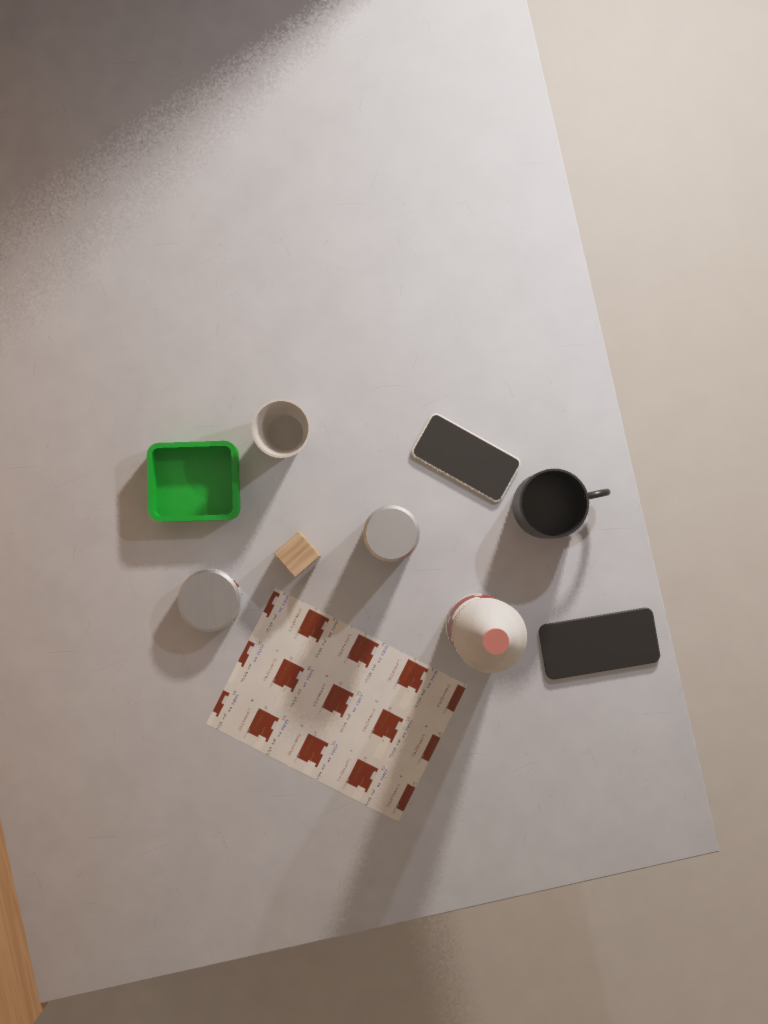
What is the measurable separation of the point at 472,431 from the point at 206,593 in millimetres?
428

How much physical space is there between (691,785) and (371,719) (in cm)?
45.0

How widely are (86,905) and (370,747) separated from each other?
446mm

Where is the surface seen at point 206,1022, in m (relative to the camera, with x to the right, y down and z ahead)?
(-0.326, 0.938, 2.490)

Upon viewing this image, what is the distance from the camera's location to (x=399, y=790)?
73.45 inches

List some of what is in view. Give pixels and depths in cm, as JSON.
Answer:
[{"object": "bottle", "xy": [486, 632], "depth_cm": 156.2}]

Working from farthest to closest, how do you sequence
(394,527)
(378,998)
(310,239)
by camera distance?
(378,998)
(310,239)
(394,527)

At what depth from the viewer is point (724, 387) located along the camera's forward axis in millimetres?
2518

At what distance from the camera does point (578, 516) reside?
1832 mm

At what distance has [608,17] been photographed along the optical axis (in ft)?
8.314

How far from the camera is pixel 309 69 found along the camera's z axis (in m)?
1.889

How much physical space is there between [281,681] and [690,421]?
104.2 centimetres

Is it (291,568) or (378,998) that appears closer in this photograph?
(291,568)

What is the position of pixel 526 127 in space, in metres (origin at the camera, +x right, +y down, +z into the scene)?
(0.199, -0.536, 1.887)

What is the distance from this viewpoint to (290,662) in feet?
6.134

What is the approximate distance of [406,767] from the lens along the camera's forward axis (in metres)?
1.866

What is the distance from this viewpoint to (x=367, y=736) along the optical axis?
6.126ft

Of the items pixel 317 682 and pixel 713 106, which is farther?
pixel 713 106
